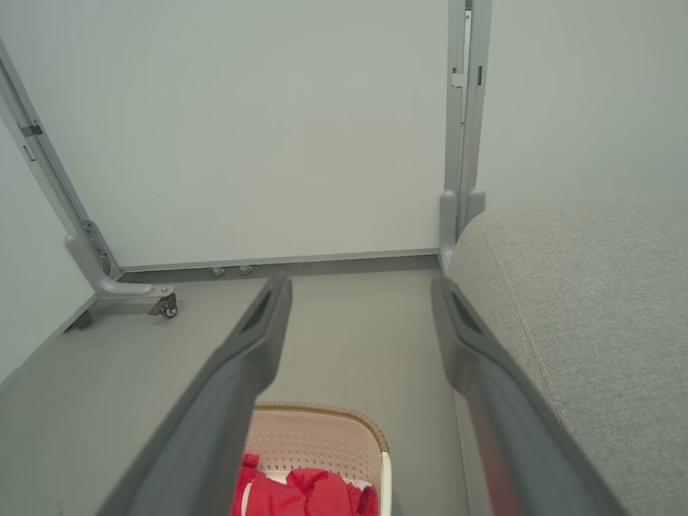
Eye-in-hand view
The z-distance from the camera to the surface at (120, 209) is 93.3 cm.
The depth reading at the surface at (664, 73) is 66.1 cm.
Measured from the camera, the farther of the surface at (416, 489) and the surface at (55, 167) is the surface at (55, 167).
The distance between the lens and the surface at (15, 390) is 78.3 cm.
